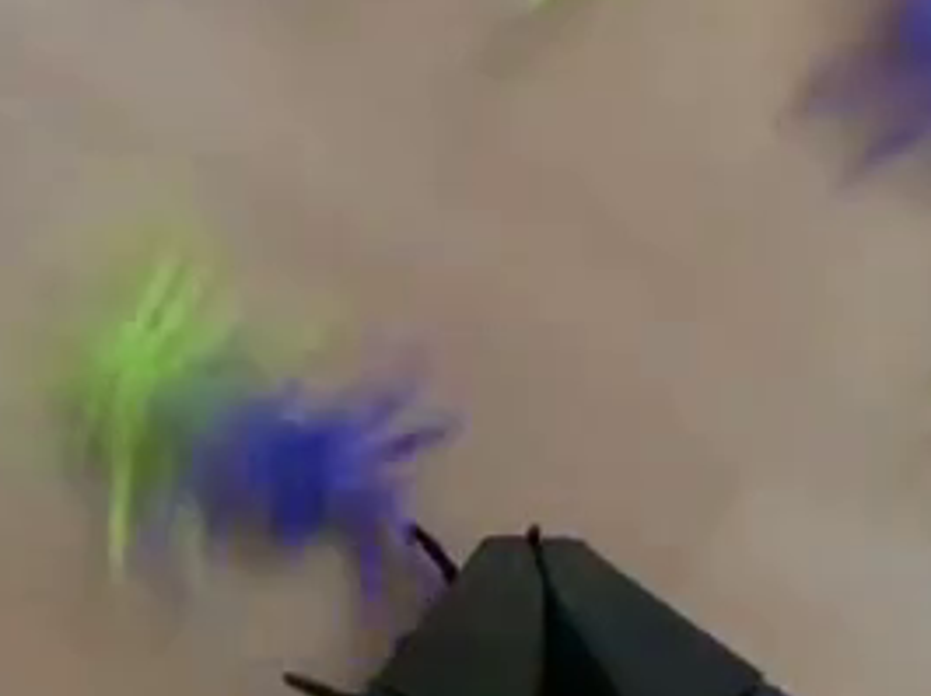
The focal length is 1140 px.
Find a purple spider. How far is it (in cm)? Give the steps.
Position in the image: (302, 456)
Opposite edges: (221, 415), (402, 499)
Size in the image = √((402 − 221)² + (499 − 415)²) = 200 px
Physical size ≈ 2.0 cm
Distance = focal length × physical size ÷ size in the image = 1140 × 2.0 ÷ 200 = 11.4 cm
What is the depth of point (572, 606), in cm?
8.7
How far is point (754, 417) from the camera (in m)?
0.113
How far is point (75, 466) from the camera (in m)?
0.117
